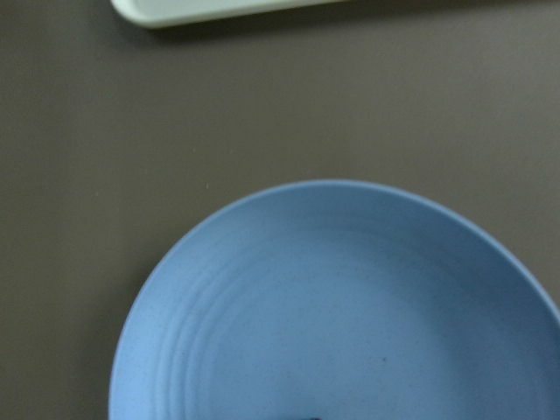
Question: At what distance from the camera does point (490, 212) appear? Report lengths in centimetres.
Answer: About 20.2cm.

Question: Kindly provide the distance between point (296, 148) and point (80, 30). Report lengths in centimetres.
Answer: About 17.3cm.

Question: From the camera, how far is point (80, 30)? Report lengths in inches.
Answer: About 10.7in.

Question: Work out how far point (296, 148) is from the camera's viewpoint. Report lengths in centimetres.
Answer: About 22.9cm.

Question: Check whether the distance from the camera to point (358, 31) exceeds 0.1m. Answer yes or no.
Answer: Yes.

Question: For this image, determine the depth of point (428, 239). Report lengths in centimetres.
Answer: About 19.3cm.

